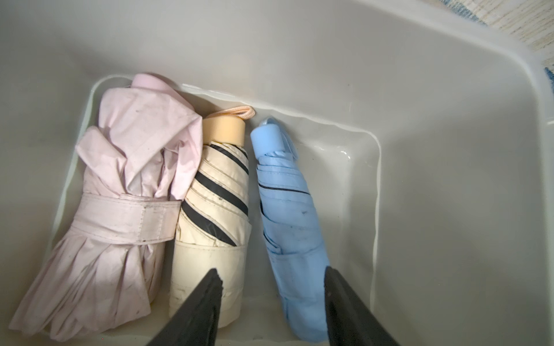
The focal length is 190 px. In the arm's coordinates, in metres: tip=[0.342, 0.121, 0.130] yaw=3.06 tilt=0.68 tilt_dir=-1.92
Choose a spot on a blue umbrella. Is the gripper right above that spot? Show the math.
Blue umbrella: at (288, 215)
Spot straight below the gripper: (251, 244)
Gap right in the image ≈ 0.024 m
Gap up in the image ≈ 0.028 m
Image right, in the arm's axes = (cos(yaw), sin(yaw)) = (cos(3.06), sin(3.06)) = (-0.997, 0.082)
Image up, in the arm's axes = (-sin(yaw), cos(yaw)) = (-0.082, -0.997)
Move = gap right × image right + gap up × image up = 0.024 × (-0.997, 0.082) + 0.028 × (-0.082, -0.997) = (-0.026, -0.026) m
Goal = tip + move = (0.342, 0.121) + (-0.026, -0.026) = (0.316, 0.095) m
Length of the move = √((-0.026)² + (-0.026)²) = 0.037 m
Lined up (within 0.02 m)? 0.037 ≥ 0.02, so no
